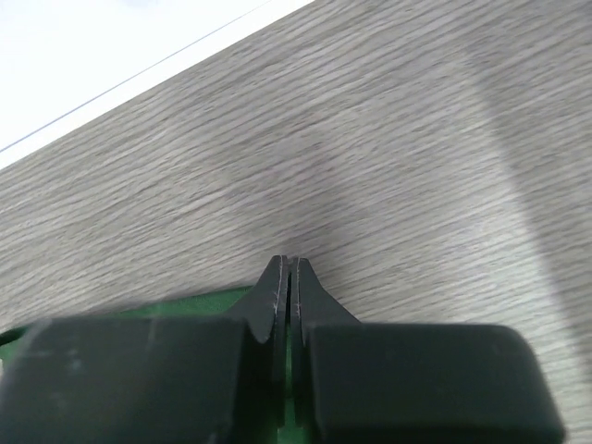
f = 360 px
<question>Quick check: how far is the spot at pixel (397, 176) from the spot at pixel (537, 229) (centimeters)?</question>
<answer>5.4 centimeters</answer>
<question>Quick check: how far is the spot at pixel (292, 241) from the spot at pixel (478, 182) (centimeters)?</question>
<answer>7.6 centimeters</answer>
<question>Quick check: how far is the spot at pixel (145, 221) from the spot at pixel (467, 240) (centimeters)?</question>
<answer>13.9 centimeters</answer>
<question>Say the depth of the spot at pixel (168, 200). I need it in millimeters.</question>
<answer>166 millimeters</answer>
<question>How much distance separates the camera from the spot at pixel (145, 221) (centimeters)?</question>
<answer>16.9 centimeters</answer>
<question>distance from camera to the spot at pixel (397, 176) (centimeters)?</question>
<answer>14.2 centimeters</answer>
